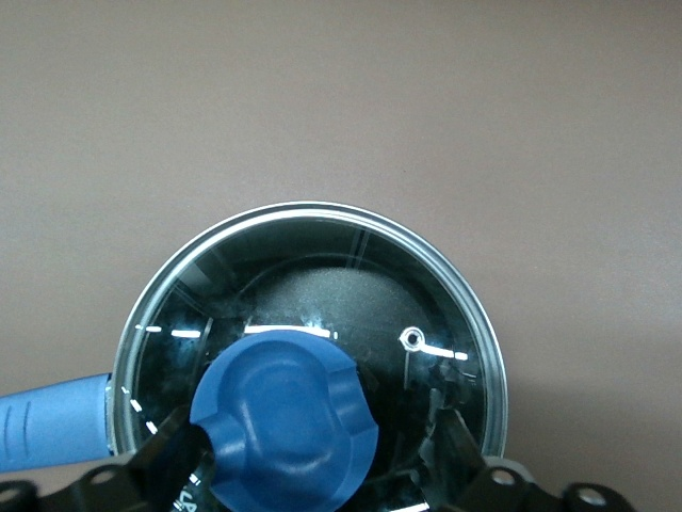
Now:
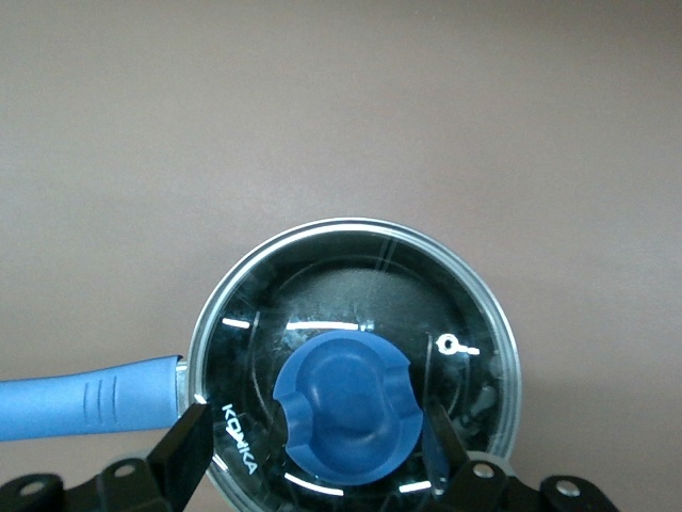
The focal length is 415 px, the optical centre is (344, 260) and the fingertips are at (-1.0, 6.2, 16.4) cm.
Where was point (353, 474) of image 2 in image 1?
[295, 511]
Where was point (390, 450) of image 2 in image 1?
[341, 476]
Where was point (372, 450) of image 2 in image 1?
[320, 478]
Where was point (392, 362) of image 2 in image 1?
[334, 365]
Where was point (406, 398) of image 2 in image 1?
[357, 409]
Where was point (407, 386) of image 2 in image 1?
[358, 394]
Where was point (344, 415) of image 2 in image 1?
[285, 436]
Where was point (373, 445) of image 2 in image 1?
[321, 471]
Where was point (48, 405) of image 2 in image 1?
out of view
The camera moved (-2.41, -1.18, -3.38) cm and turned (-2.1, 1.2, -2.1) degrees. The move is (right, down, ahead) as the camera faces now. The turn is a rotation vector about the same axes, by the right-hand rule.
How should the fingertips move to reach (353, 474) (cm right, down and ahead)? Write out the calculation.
Same point in image 1: (295, 511)
Lens distortion: small
With the camera's turn undone = (295, 511) rotated by (2.1, -1.2, 2.1) degrees = (279, 489)
Parallax in x = 279 - 353 = -74 px
Pixels from centre = 279 - 344 = -65 px
Depth = (focal length * move right - pixels from centre * move ahead) / parallax = (415 * (-2.41) - (-65) * (-3.38)) / (-74) = (-1000.15 - 219.7) / (-74) = -1219.85 / (-74) = 16.5 cm
Right of the camera = (x - centre x) * depth / focal length = (353 - 344) * 16.5 / 415 = 0.4 cm
Down from the camera = (y - centre y) * depth / focal length = (474 - 260) * 16.5 / 415 = 8.5 cm
From the fingertips = (right, down, depth) - fingertips = (0.4, 8.5, 16.5) - (-1.0, 6.2, 16.4) = (1.4, 2.3, 0.1) cm
Between the fingers? no
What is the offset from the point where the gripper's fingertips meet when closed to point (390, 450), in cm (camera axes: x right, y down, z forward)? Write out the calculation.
Same point in image 1: (341, 476)
Lens distortion: small
With the camera's turn undone = (341, 476) rotated by (2.1, -1.2, 2.1) degrees = (325, 457)
Parallax in x = 325 - 390 = -65 px
Pixels from centre = 325 - 344 = -19 px
Depth = (focal length * move right - pixels from centre * move ahead) / parallax = (415 * (-2.41) - (-19) * (-3.38)) / (-65) = (-1000.15 - 64.22) / (-65) = -1064.37 / (-65) = 16.4 cm
Right of the camera = (x - centre x) * depth / focal length = (390 - 344) * 16.4 / 415 = 1.8 cm
Down from the camera = (y - centre y) * depth / focal length = (450 - 260) * 16.4 / 415 = 7.5 cm
From the fingertips = (right, down, depth) - fingertips = (1.8, 7.5, 16.4) - (-1.0, 6.2, 16.4) = (2.8, 1.3, 0.0) cm
Between the fingers? maybe
